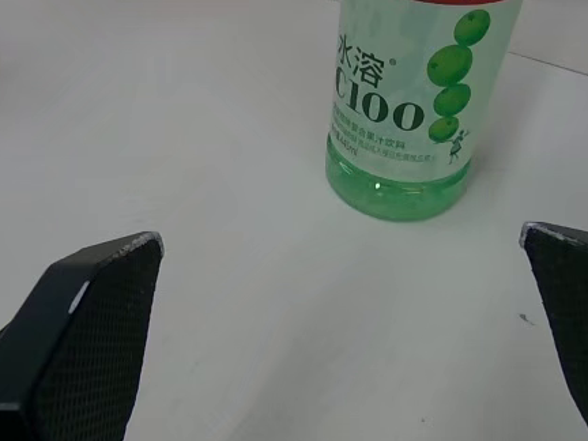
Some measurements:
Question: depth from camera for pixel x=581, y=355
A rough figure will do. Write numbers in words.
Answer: Three inches

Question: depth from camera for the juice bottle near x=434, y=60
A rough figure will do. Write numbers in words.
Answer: Seven inches

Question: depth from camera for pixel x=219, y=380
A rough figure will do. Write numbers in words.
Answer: Seven inches

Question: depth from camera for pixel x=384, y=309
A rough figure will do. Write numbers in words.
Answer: Eight inches

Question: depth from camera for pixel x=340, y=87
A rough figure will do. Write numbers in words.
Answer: Eight inches

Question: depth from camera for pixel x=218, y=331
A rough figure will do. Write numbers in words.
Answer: Seven inches

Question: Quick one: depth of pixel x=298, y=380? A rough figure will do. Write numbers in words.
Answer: Seven inches

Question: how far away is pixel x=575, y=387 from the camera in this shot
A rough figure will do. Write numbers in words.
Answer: Three inches

